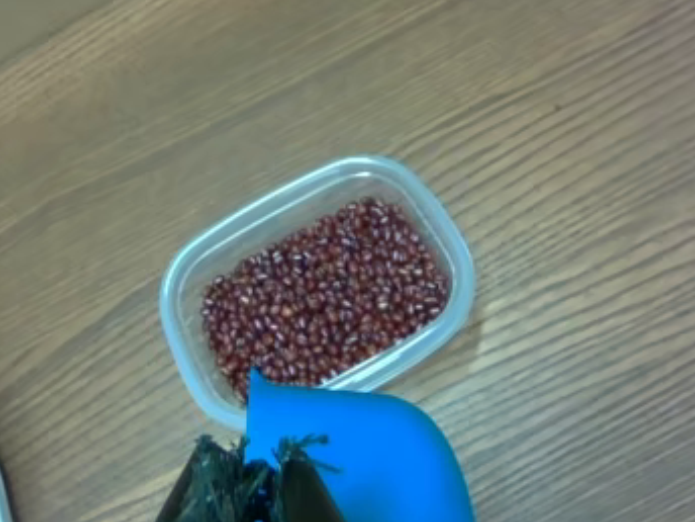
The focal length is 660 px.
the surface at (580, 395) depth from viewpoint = 38 cm
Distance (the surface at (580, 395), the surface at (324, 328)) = 15 cm
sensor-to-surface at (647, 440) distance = 37 cm
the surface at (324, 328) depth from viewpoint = 36 cm
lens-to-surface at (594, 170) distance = 42 cm
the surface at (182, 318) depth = 36 cm
